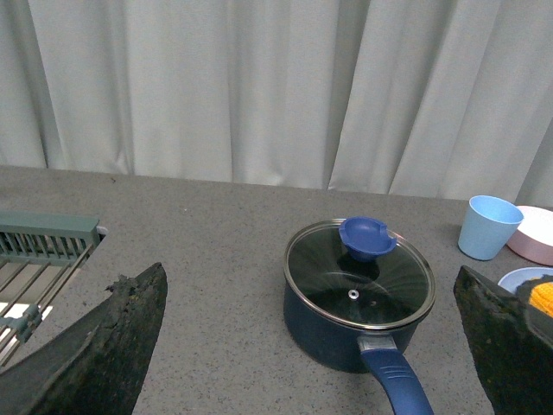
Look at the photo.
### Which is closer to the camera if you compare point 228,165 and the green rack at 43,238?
green rack at 43,238

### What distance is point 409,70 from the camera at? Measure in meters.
0.586

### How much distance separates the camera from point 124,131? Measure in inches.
26.8

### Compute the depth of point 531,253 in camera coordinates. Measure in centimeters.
55.3

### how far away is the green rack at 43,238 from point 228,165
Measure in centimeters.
34.8

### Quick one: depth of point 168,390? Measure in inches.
13.6

